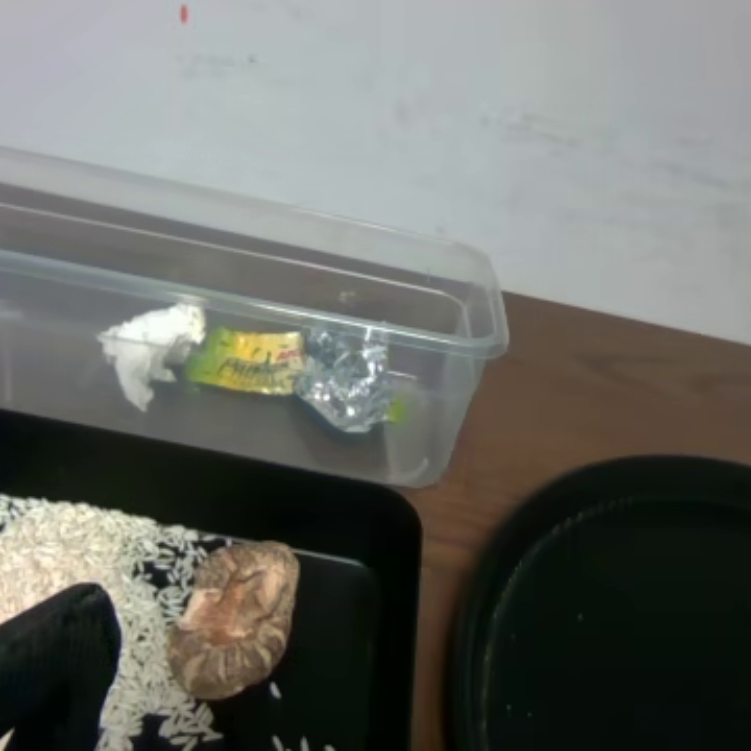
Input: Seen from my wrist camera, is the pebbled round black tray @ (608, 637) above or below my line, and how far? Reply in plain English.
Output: That's 17.1 centimeters down, gripper frame.
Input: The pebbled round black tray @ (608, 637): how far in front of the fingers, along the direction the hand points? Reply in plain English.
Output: Around 15.4 centimeters to go.
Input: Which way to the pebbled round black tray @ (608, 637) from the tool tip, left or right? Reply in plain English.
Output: For the pebbled round black tray @ (608, 637), it's right.
